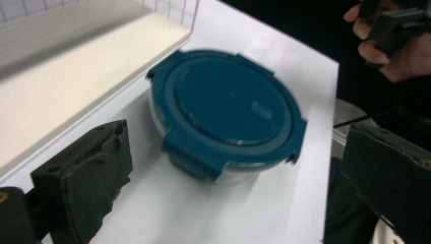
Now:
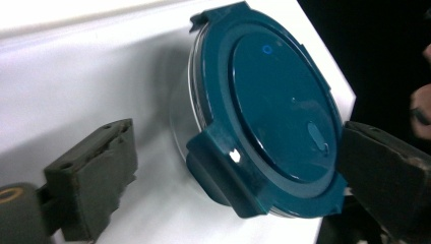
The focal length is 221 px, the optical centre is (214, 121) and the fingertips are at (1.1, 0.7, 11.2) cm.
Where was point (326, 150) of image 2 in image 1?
[274, 118]
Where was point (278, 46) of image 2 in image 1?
[213, 64]
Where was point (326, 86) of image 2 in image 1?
[268, 72]
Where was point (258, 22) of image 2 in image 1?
[192, 57]
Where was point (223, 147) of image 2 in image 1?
[178, 142]
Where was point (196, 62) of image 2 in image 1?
[154, 99]
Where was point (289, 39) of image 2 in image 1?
[222, 56]
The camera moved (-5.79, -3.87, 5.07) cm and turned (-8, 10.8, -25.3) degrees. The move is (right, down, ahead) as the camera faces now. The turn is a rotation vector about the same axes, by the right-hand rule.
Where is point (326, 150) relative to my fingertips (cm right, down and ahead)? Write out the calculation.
Match in image 1: (274, 118)
Lens distortion: small
With the camera's turn undone = (274, 118) rotated by (8, -10.8, 25.3) degrees = (235, 105)
Parallax in x = 235 − 326 = -91 px
Pixels from centre = 235 − 214 = 21 px
Depth = (focal length × move right − pixels from centre × move ahead) / parallax = (221 × (-5.79) − 21 × 5.07) / (-91) = (-1279.59 − 106.47) / (-91) = -1386.06 / (-91) = 15.2 cm
Right of the camera = (x − centre x) × depth / focal length = (326 − 214) × 15.2 / 221 = 7.7 cm
Down from the camera = (y − centre y) × depth / focal length = (150 − 121) × 15.2 / 221 = 2.0 cm
Offset = (right, down, depth) − fingertips = (7.7, 2.0, 15.2) − (1.1, 0.7, 11.2) = (6.6, 1.3, 4.0) cm
Is that point where the fingertips would close? no
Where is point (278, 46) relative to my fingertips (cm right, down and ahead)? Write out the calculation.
Match in image 1: (213, 64)
Lens distortion: small
With the camera's turn undone = (213, 64) rotated by (8, -10.8, 25.3) degrees = (204, 26)
Parallax in x = 204 − 278 = -74 px
Pixels from centre = 204 − 214 = -10 px
Depth = (focal length × move right − pixels from centre × move ahead) / parallax = (221 × (-5.79) − (-10) × 5.07) / (-74) = (-1279.59 − (-50.7)) / (-74) = -1228.89 / (-74) = 16.6 cm
Right of the camera = (x − centre x) × depth / focal length = (278 − 214) × 16.6 / 221 = 4.8 cm
Down from the camera = (y − centre y) × depth / focal length = (46 − 121) × 16.6 / 221 = -5.6 cm
Offset = (right, down, depth) − fingertips = (4.8, -5.6, 16.6) − (1.1, 0.7, 11.2) = (3.7, -6.3, 5.4) cm
Is that point where the fingertips would close? no
